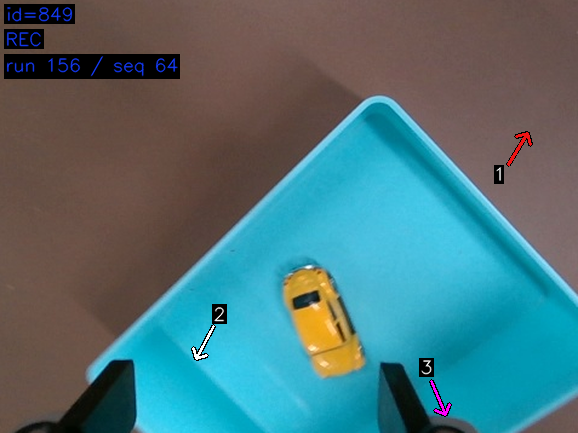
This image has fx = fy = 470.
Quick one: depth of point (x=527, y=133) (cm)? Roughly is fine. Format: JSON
{"result_cm": 37}
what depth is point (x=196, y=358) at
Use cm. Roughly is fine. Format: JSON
{"result_cm": 47}
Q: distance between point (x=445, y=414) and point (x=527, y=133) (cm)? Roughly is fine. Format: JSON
{"result_cm": 24}
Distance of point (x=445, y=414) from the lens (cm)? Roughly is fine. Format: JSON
{"result_cm": 38}
